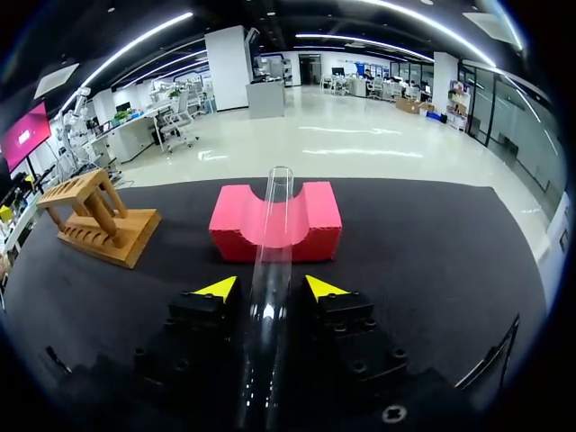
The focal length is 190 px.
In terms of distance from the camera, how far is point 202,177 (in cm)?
186.8

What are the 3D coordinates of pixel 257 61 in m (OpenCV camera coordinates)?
(-0.514, -4.154, 4.140)

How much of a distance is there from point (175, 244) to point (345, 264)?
0.140 meters

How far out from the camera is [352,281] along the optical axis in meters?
0.113

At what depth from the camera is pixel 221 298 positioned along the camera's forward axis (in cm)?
7.9

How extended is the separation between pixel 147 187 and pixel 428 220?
0.357m

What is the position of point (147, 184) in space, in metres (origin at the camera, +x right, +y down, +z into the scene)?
(-1.566, -0.309, 1.917)

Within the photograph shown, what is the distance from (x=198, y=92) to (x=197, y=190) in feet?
17.541

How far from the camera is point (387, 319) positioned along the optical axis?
0.088m

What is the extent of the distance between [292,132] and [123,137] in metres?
3.051

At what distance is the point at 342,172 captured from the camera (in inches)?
69.47

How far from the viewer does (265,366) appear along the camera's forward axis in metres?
0.068

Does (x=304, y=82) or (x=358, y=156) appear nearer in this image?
(x=358, y=156)

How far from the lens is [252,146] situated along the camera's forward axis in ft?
7.796

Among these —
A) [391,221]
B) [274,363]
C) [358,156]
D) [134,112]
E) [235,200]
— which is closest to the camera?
[274,363]

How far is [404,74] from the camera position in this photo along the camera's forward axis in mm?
4016

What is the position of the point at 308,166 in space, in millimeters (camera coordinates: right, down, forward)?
(327, -444, 1893)

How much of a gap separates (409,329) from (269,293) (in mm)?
93

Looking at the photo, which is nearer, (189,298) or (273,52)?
(189,298)

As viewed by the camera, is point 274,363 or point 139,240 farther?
point 139,240

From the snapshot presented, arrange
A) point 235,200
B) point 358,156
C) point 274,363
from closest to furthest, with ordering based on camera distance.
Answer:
1. point 274,363
2. point 235,200
3. point 358,156

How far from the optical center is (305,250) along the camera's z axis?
11.9 centimetres

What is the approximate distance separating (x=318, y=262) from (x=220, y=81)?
510.4 centimetres
